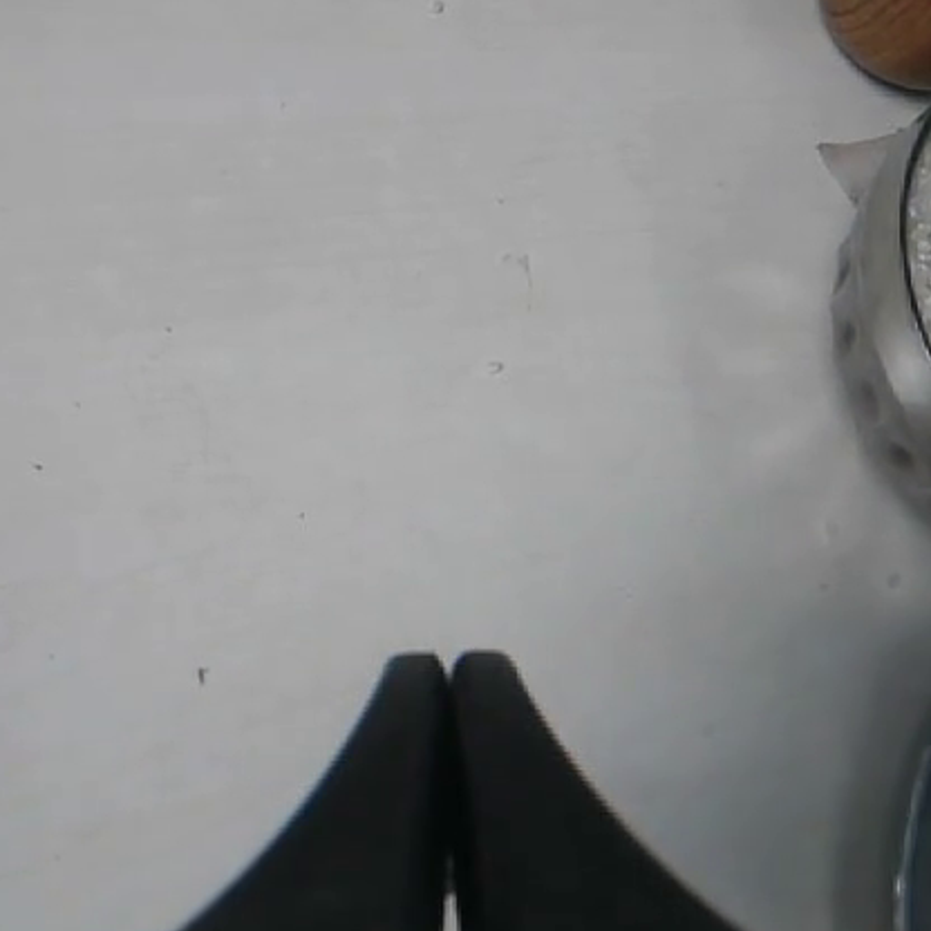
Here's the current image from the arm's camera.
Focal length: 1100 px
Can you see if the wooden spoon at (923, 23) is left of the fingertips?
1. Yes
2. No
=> 2
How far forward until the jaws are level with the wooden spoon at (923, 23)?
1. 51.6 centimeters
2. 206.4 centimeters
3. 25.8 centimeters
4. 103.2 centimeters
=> 3
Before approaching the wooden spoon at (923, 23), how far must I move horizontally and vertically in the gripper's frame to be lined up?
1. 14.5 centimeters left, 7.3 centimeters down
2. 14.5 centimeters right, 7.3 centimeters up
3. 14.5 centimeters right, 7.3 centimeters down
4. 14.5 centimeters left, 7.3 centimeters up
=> 2
